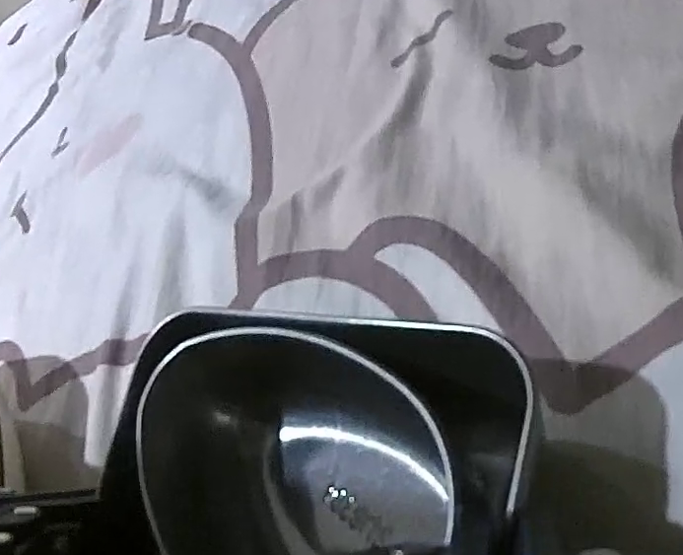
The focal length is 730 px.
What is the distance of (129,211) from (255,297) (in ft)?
0.370

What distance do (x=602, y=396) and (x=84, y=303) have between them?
25.2 cm

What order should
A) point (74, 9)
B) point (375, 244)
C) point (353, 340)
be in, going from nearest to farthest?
point (353, 340) < point (375, 244) < point (74, 9)

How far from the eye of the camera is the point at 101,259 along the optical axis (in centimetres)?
35.2

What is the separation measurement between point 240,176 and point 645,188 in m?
0.176

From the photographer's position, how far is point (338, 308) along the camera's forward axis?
0.849 ft

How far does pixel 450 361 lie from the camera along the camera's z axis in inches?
7.03

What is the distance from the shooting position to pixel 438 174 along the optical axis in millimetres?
263

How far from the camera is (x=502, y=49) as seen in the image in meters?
0.278

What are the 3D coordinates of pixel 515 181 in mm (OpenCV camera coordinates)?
(58, -33, 244)

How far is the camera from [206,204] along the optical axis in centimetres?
32.4

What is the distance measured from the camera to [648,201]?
21.4cm

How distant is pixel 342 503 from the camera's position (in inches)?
7.75

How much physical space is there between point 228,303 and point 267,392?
8.7 cm

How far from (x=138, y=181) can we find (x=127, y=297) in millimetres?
69

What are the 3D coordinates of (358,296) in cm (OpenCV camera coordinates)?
(0.6, 0.6, 25.7)

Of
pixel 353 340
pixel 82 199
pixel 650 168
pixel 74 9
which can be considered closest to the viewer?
pixel 353 340

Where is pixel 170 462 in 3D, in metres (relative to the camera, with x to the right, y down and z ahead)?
(-0.051, 0.052, 0.204)

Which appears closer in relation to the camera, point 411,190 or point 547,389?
point 547,389

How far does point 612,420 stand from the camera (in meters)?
0.189

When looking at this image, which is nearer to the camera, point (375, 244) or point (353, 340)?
point (353, 340)

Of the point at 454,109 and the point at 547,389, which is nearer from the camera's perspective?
the point at 547,389

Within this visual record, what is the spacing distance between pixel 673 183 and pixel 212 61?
260 mm
